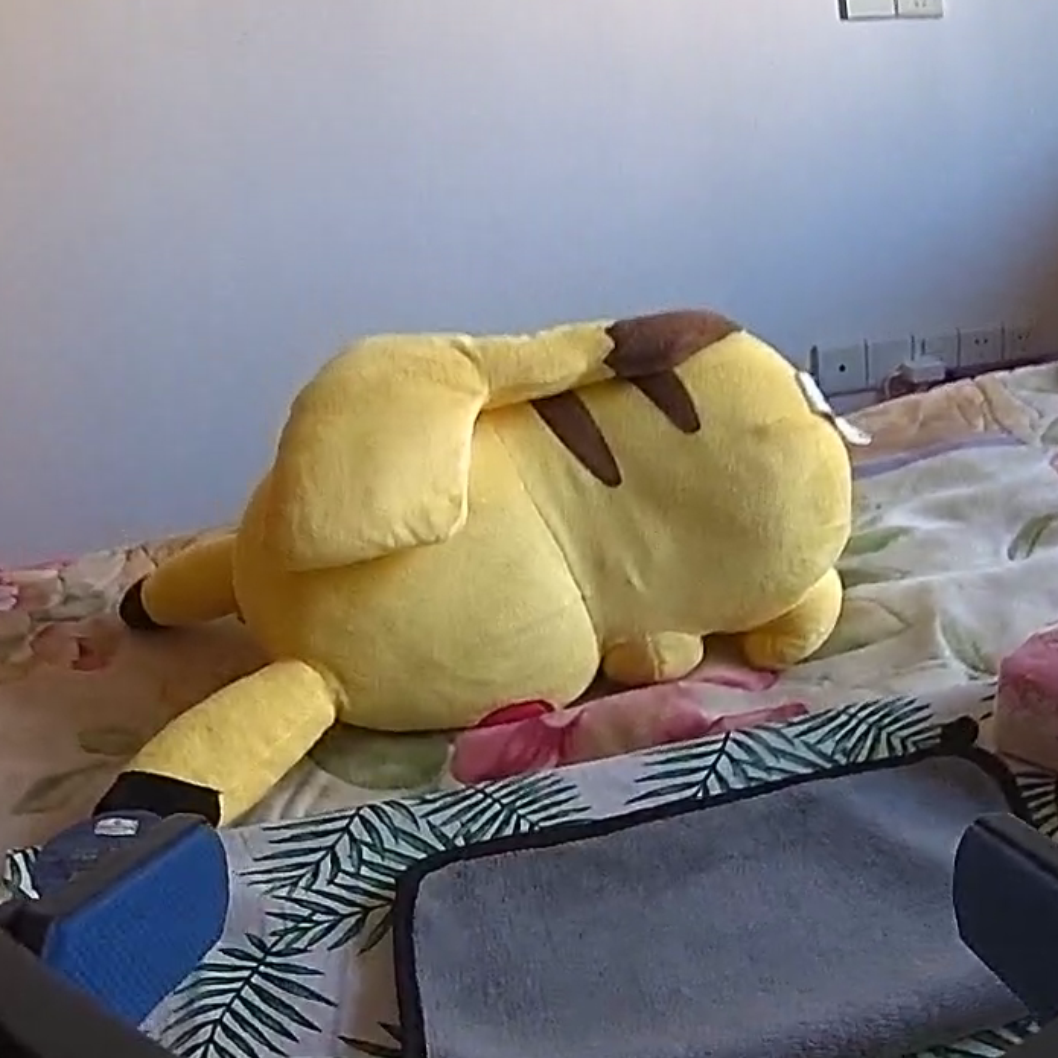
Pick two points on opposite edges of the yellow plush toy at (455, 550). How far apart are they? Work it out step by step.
Actual span ≈ 22.4 cm
Edges: (397, 337), (499, 706)
Apparent span = √((499 - 397)² + (706 - 337)²) = 383 px
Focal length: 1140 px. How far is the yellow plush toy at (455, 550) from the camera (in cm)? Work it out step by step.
Distance from the camera = focal length · actual span / apparent span = 1140 · 22.4 / 383 = 66.7 cm
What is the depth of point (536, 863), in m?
0.518
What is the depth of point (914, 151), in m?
1.633
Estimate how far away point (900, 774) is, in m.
0.547
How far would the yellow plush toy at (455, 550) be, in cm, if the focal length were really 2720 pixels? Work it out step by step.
Distance from the camera = focal length · actual span / apparent span = 2720 · 22.4 / 383 = 159.1 cm
